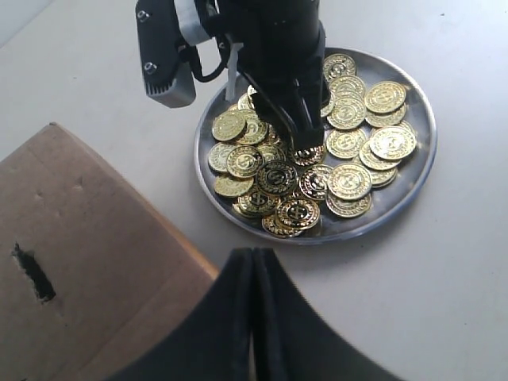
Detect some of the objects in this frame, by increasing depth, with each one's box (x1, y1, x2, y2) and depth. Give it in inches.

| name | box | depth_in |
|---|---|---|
| brown cardboard box | [0, 124, 217, 381] | 8.0 |
| round metal tray | [194, 48, 437, 245] | 11.5 |
| gold coin | [326, 192, 372, 218] | 11.7 |
| gold coin | [262, 214, 303, 238] | 11.8 |
| gold coin | [276, 198, 320, 230] | 11.8 |
| gold coin | [328, 164, 371, 201] | 12.1 |
| gold coin | [237, 187, 280, 216] | 12.4 |
| gold coin | [369, 127, 417, 160] | 12.5 |
| gold coin | [299, 164, 333, 201] | 12.5 |
| gold coin | [359, 140, 400, 171] | 12.5 |
| gold coin | [256, 161, 298, 195] | 12.8 |
| gold coin | [214, 175, 253, 198] | 12.9 |
| gold coin | [366, 105, 407, 128] | 13.2 |
| gold coin | [326, 129, 367, 159] | 13.2 |
| gold coin | [226, 146, 264, 179] | 13.3 |
| gold coin | [365, 81, 406, 114] | 13.5 |
| gold coin | [328, 98, 366, 130] | 13.6 |
| gold coin | [212, 111, 246, 141] | 14.2 |
| gold coin | [329, 75, 365, 97] | 14.2 |
| gold coin | [323, 54, 356, 83] | 14.7 |

